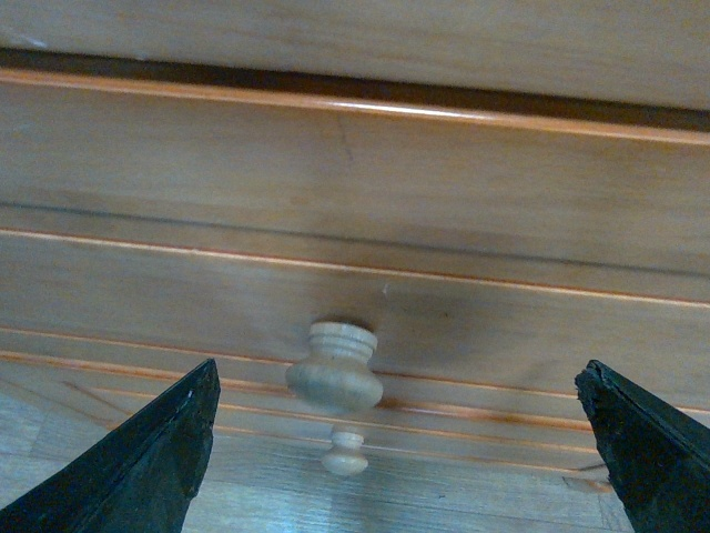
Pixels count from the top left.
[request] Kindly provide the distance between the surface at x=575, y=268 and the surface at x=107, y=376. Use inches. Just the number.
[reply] 7.4
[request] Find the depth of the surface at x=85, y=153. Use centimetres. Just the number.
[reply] 6.7
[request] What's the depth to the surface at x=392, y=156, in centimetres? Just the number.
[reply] 6.1
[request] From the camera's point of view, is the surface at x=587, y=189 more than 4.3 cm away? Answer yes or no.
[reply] Yes
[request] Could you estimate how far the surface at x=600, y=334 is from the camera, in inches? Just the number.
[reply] 3.9
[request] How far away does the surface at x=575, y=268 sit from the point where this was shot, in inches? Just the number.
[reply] 3.1
